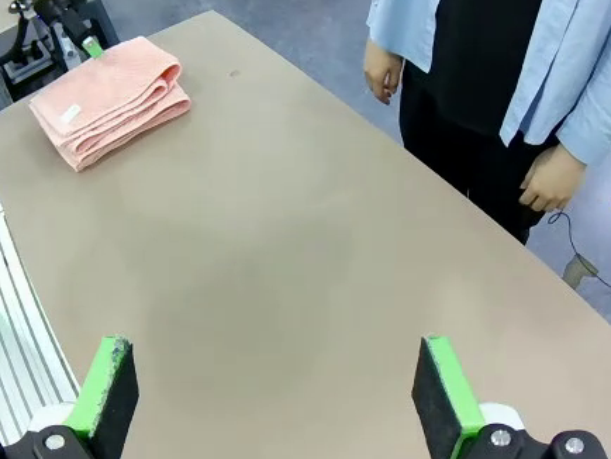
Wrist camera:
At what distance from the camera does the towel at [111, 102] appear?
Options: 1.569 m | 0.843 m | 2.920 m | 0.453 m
0.843 m

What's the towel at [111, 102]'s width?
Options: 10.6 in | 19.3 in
10.6 in

